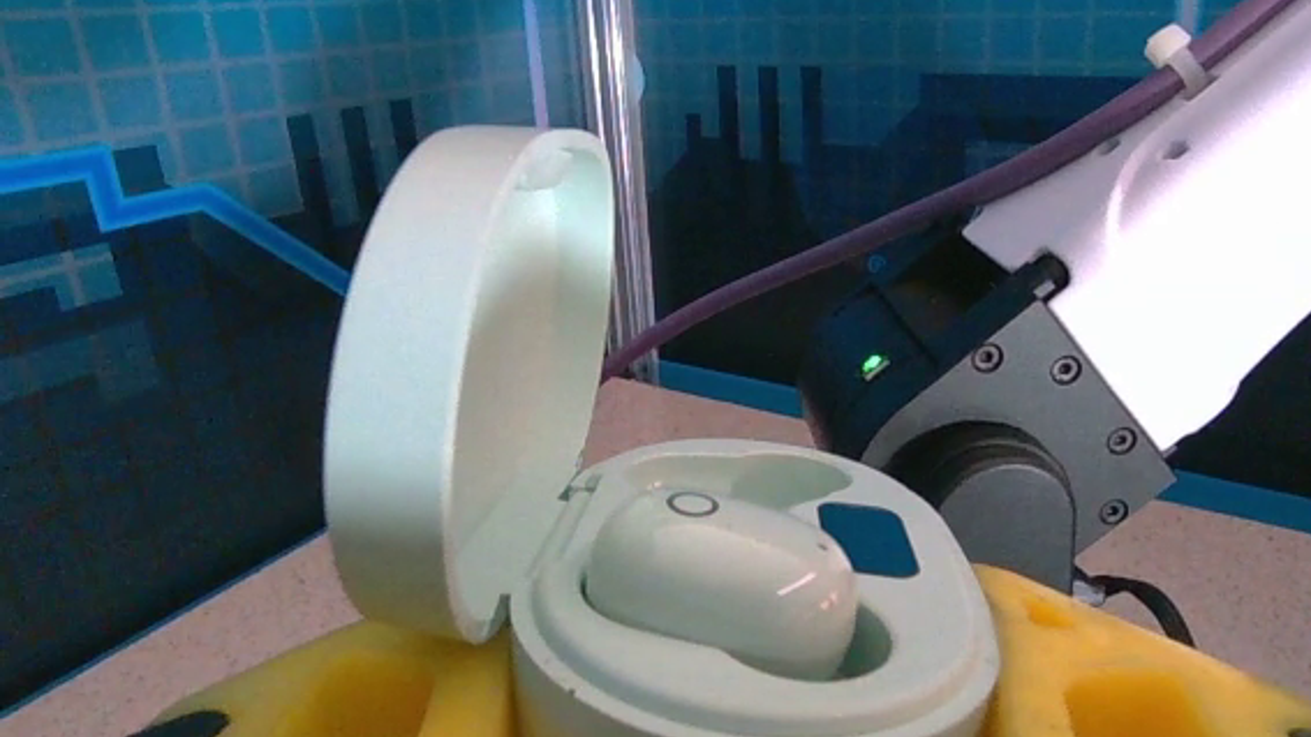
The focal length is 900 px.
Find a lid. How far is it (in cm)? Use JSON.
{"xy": [475, 500], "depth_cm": 7.8}
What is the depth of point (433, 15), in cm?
70.8
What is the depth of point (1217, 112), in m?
0.182
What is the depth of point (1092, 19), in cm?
64.2
